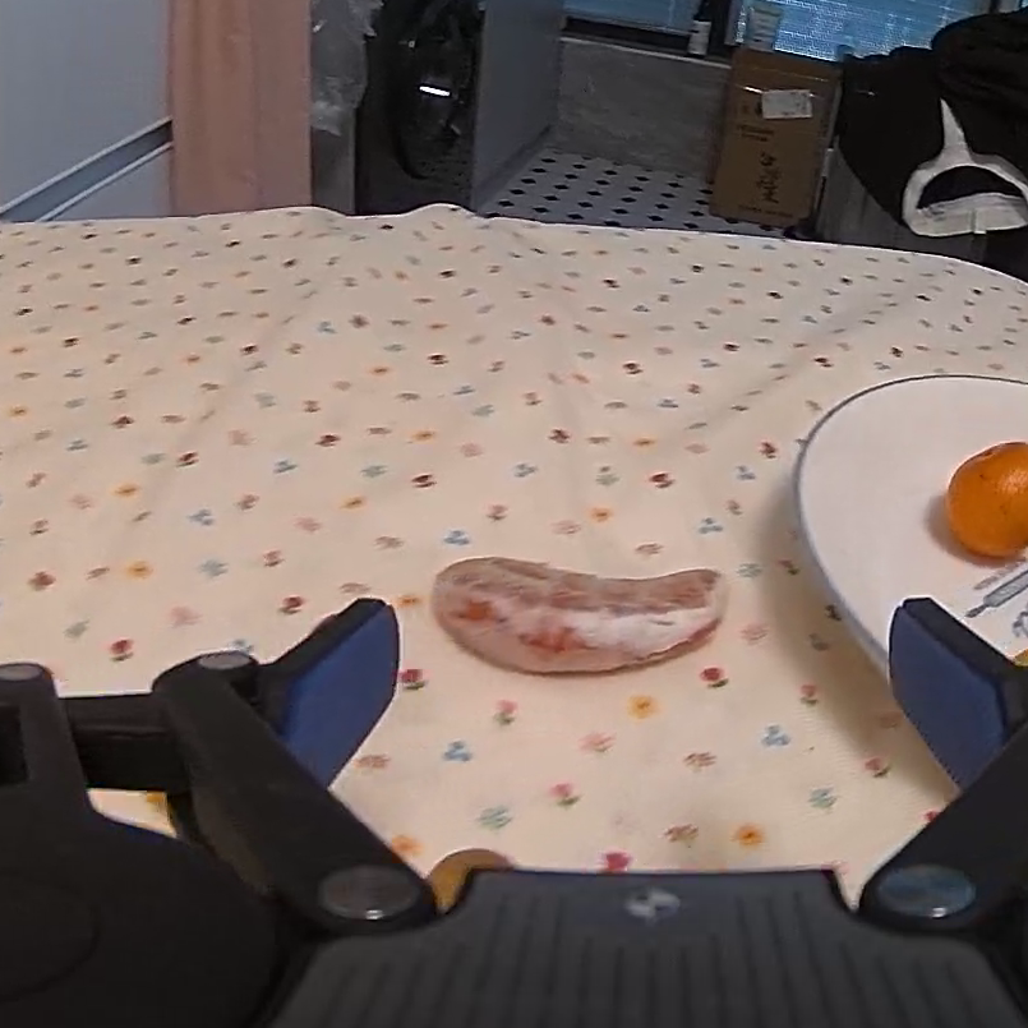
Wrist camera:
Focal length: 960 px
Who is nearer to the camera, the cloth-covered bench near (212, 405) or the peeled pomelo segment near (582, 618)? peeled pomelo segment
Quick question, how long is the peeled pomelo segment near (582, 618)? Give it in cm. 8.4
